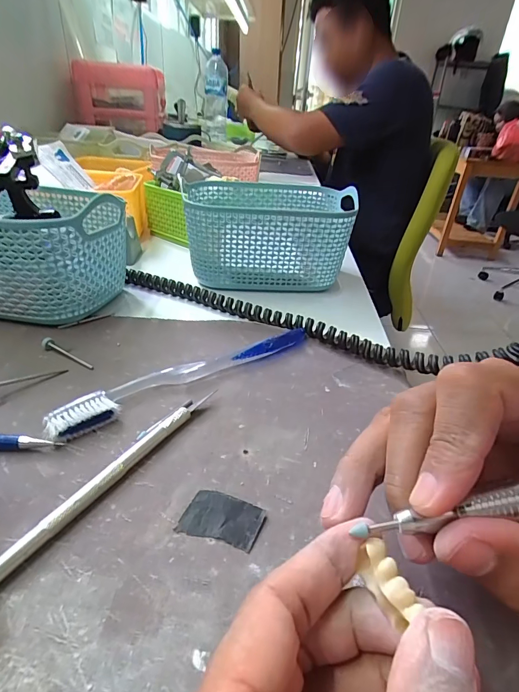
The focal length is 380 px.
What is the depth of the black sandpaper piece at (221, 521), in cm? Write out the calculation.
Opposite edges: (185, 509), (260, 531)
True size parallel to the image plane: about 3.5 cm
Apparent size = sqrt((260 - 185)^2 + (531 - 509)^2) = 78 px
Distance from the camera = focal length * true size / apparent size = 380 * 3.5 / 78 = 17.1 cm
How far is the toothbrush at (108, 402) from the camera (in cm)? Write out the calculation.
Opposite edges: (44, 435), (300, 329)
True size parallel to the image plane: about 18.6 cm
Apparent size = sqrt((300 - 44)^2 + (435 - 329)^2) = 277 px
Distance from the camera = focal length * true size / apparent size = 380 * 18.6 / 277 = 25.5 cm
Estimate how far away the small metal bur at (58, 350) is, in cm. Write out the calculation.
Opposite edges: (44, 338), (92, 370)
True size parallel to the image plane: about 4.0 cm
Apparent size = sqrt((92 - 44)^2 + (370 - 338)^2) = 58 px
Distance from the camera = focal length * true size / apparent size = 380 * 4.0 / 58 = 26.2 cm
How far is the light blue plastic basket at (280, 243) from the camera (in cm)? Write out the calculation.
Opposite edges: (183, 210), (356, 218)
True size parallel to the image plane: about 18.3 cm
Apparent size = sqrt((356 - 183)^2 + (218 - 210)^2) = 173 px
Distance from the camera = focal length * true size / apparent size = 380 * 18.3 / 173 = 40.2 cm
